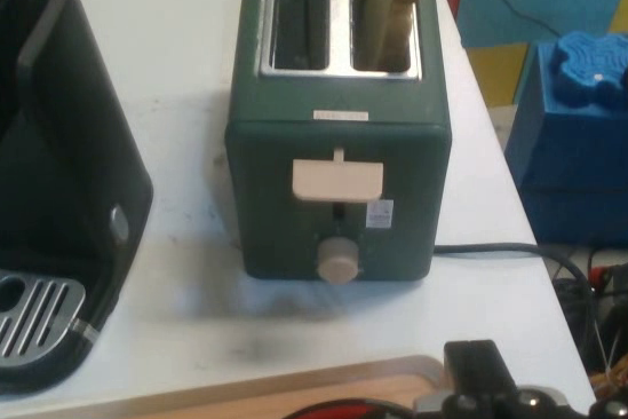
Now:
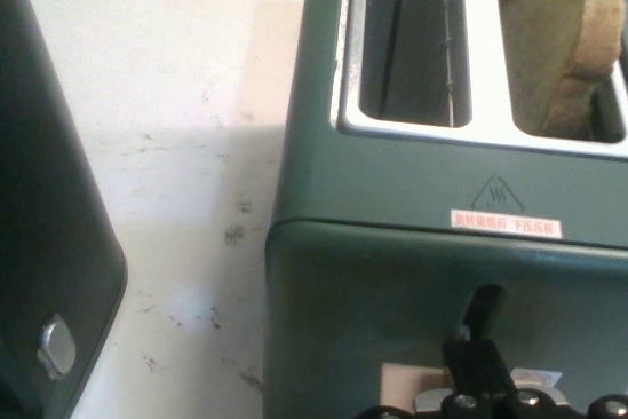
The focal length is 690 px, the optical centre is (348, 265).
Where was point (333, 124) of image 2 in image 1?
[256, 73]
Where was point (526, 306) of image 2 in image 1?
[360, 159]
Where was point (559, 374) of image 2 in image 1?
[392, 201]
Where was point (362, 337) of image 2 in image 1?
[283, 187]
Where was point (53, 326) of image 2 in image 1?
[115, 210]
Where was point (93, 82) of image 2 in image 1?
[114, 67]
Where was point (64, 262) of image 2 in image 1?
[117, 173]
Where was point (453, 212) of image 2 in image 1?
[314, 111]
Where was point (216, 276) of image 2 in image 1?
[210, 186]
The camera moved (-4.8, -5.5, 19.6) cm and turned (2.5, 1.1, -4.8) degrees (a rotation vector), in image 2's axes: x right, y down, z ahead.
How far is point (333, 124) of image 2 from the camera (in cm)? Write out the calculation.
In image 1: (256, 73)
Lens distortion: small
Corrected for the turn = (256, 73) rotated by (-2.5, -1.1, 4.8) degrees = (259, 97)
Disparity in x = 259 - 333 = -74 px
Pixels from centre = 259 - 348 = -89 px
Depth = (focal length * move right - pixels from centre * move ahead) / disparity = (690 * (-4.8) - (-89) * 19.6) / (-74) = (-3312 - (-1744.4)) / (-74) = -1567.6 / (-74) = 21.2 cm
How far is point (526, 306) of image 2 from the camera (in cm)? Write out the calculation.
In image 1: (360, 159)
Lens distortion: small
Corrected for the turn = (360, 159) rotated by (-2.5, -1.1, 4.8) degrees = (354, 190)
Disparity in x = 354 - 526 = -172 px
Pixels from centre = 354 - 348 = 6 px
Depth = (focal length * move right - pixels from centre * move ahead) / disparity = (690 * (-4.8) - 6 * 19.6) / (-172) = (-3312 - 117.6) / (-172) = -3429.6 / (-172) = 19.9 cm
